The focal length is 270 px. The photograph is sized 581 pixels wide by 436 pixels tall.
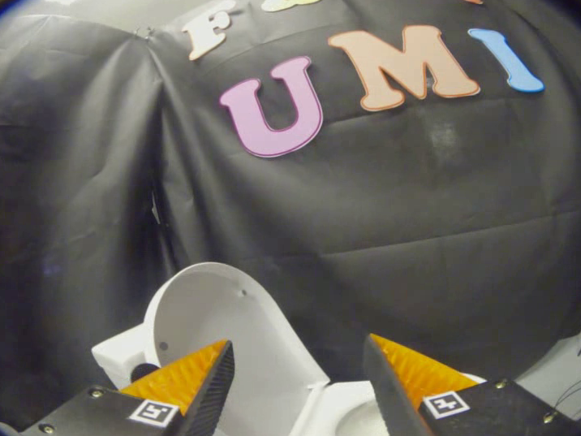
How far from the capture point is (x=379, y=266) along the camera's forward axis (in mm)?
635

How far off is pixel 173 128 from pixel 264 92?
33.6 centimetres

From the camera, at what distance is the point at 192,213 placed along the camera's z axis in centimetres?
77.2

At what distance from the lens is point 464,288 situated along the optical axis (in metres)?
0.547

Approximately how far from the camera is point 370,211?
641mm

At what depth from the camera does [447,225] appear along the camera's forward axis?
1.863 ft

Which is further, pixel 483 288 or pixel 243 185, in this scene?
pixel 243 185

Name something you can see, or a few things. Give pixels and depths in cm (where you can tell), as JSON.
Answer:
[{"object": "cloth wall", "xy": [404, 223], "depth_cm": 61.0}, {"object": "pale floor", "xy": [562, 377]}]

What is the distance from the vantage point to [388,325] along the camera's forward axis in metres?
0.630

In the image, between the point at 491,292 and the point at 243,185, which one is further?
the point at 243,185

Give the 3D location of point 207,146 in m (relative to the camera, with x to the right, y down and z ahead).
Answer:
(-0.263, -0.264, 0.793)

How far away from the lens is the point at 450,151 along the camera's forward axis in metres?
0.556

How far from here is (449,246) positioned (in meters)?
0.566

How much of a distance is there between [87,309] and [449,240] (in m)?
0.979

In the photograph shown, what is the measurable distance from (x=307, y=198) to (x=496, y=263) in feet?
1.757

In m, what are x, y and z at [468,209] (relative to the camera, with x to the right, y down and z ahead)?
(0.432, -0.036, 0.545)

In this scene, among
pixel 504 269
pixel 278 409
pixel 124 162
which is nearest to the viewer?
pixel 278 409

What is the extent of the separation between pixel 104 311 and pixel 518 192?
1154 mm
